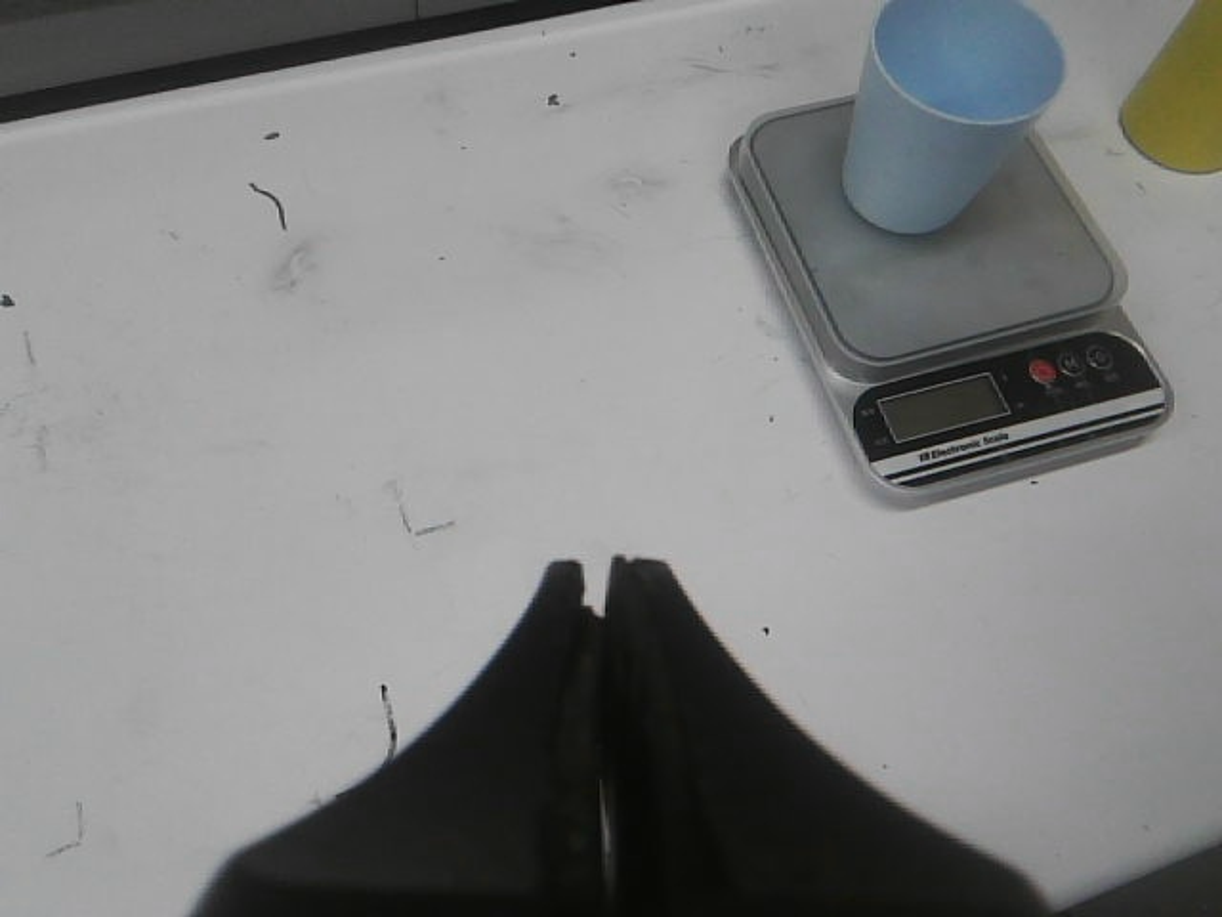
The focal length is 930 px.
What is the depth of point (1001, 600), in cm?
38.8
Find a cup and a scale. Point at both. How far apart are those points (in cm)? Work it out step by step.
Cup: pixel (961, 75), depth ~ 40.0 cm
Scale: pixel (978, 352), depth ~ 41.1 cm
Offset in the image plane ~ 11.7 cm
Depth offset = 41.1 - 40.0 = 1.1 cm
Straight-line distance = sqrt(offset in the image plane**2 + depth offset**2) = sqrt(11.7**2 + 1.1**2) = 11.8 cm
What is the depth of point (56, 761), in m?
0.345
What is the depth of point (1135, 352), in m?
0.422
